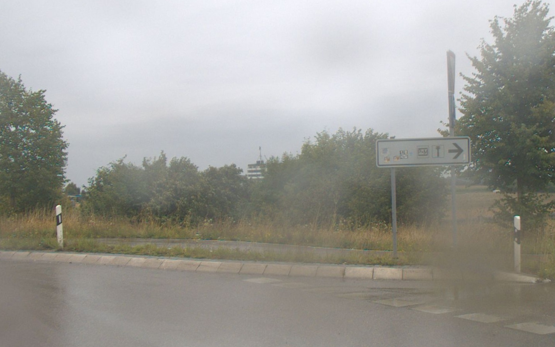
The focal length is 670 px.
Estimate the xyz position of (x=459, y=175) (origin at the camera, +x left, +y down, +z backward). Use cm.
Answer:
(-521, 5, -1911)

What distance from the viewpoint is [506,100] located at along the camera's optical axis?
17874 millimetres

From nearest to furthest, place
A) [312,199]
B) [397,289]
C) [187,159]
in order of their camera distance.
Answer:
[397,289] → [312,199] → [187,159]

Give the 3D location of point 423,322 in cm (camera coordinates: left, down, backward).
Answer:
(-166, 161, -756)

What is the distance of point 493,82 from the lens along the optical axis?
17935 millimetres

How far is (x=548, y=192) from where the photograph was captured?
18.6 metres

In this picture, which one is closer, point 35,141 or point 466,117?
point 466,117

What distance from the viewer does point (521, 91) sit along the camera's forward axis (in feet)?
59.2

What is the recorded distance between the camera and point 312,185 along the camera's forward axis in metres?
24.7

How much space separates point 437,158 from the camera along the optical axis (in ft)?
41.0

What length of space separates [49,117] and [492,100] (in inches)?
738

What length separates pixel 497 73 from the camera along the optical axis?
18.4 meters

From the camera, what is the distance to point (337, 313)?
26.8 ft

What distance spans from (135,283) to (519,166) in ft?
39.3

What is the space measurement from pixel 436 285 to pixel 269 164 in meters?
15.4

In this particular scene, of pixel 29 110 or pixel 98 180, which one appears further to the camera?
pixel 98 180

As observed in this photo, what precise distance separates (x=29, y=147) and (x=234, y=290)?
65.0ft

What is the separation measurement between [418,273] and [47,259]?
29.7 ft

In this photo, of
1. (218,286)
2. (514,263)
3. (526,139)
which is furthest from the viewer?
(526,139)

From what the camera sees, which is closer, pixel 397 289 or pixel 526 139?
pixel 397 289

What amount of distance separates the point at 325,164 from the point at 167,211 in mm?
6177

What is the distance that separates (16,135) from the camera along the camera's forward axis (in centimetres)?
2787

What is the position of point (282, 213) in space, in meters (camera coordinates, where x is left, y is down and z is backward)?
(-0.16, 1.30, -22.89)
